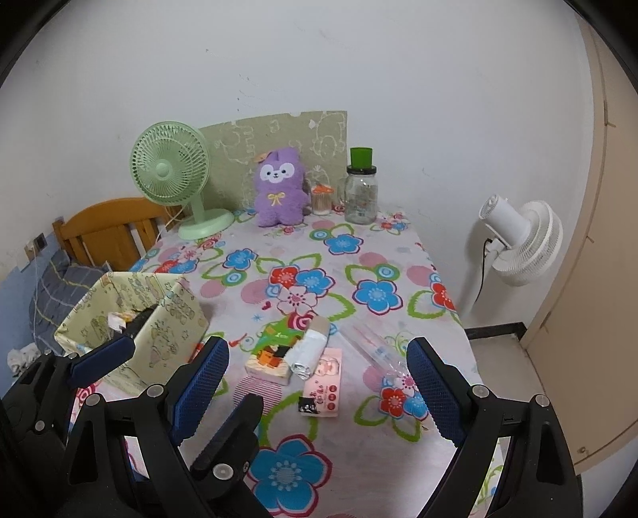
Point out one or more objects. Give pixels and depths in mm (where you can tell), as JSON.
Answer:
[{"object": "purple plush toy", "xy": [281, 187], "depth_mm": 578}, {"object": "glass jar", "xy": [361, 193]}, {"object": "green fan", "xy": [172, 175], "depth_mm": 452}, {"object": "green tissue pack", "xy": [271, 353], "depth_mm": 275}, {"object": "pink packet", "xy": [325, 381], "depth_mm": 259}, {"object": "counter", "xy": [371, 255], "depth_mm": 479}]

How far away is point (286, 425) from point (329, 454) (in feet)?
0.182

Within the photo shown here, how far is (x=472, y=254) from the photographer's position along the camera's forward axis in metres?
0.784

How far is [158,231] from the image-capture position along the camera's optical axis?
2.570 ft

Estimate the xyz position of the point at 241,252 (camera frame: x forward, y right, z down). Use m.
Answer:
(0.510, -0.163, -0.044)

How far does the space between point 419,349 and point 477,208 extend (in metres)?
0.805

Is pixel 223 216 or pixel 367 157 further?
pixel 223 216

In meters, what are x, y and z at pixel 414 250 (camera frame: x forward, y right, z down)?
(0.486, 0.205, -0.048)

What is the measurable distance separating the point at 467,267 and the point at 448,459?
814 mm

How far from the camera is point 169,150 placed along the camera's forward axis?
0.421 metres

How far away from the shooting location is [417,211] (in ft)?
2.336

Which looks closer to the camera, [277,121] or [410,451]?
[410,451]

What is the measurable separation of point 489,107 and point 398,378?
0.789 meters

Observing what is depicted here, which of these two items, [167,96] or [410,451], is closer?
[410,451]

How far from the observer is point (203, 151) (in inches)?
17.97

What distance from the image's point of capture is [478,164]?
1.949 ft

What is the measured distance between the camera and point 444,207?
69.3cm

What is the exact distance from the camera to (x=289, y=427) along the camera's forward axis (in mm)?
221
